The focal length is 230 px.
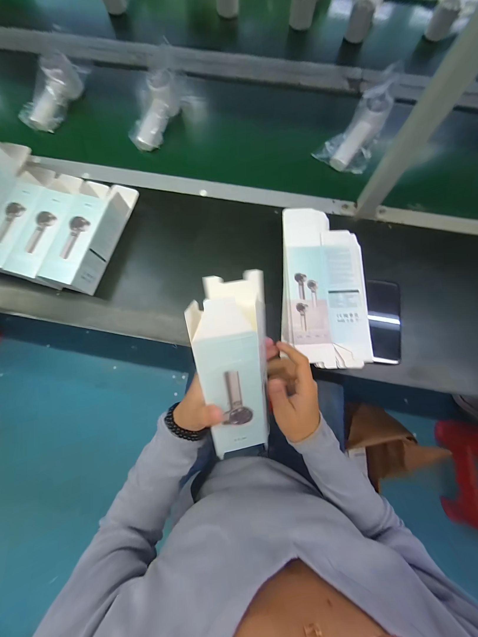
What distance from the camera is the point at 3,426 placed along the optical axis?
118.2 cm

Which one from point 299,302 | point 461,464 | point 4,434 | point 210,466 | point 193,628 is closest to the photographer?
point 193,628

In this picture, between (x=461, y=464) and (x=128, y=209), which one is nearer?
(x=128, y=209)

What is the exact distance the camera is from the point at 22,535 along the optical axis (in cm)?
125.5

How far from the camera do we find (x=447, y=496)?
92.5cm

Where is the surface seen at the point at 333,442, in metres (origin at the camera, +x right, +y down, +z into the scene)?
(0.124, 0.162, 0.301)

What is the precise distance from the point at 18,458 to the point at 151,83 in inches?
71.97

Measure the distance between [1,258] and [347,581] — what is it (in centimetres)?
60.9

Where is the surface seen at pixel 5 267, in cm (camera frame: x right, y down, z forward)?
(-38.2, -8.4, 37.6)

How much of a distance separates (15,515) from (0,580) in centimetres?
25.7

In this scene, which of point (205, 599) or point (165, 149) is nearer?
point (205, 599)

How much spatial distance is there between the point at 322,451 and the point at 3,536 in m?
1.898

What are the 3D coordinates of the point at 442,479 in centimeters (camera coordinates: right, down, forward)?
(82.4, 65.0, 92.9)

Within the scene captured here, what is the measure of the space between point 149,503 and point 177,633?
0.557 ft

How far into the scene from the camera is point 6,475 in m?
1.254

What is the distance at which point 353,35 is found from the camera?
600mm

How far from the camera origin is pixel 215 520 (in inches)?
9.99

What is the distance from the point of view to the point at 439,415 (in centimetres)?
98.2

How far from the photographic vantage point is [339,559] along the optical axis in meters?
0.207

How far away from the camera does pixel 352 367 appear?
0.345m

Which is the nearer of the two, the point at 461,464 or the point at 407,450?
the point at 407,450

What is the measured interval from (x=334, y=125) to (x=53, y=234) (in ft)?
2.289

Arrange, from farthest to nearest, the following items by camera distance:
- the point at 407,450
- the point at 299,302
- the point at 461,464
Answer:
the point at 461,464, the point at 407,450, the point at 299,302
